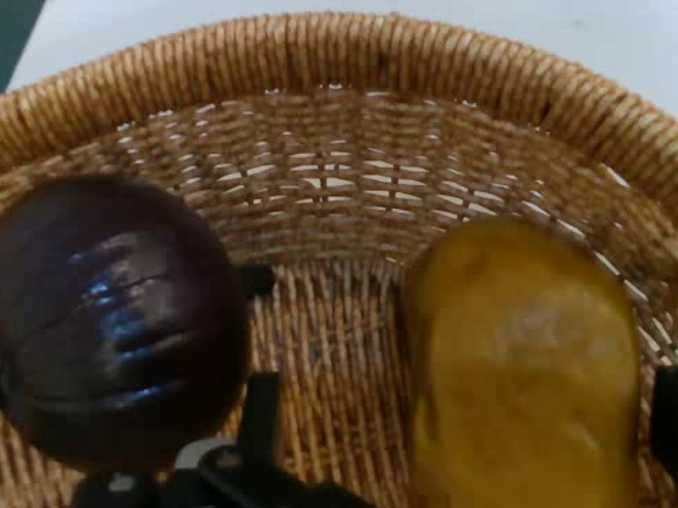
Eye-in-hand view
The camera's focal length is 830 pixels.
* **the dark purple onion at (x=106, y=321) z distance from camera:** 19 cm
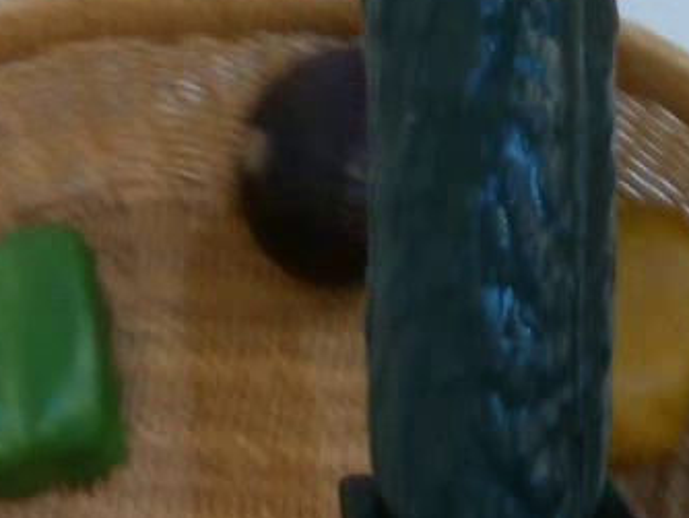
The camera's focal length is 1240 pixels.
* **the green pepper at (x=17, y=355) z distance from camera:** 38 cm
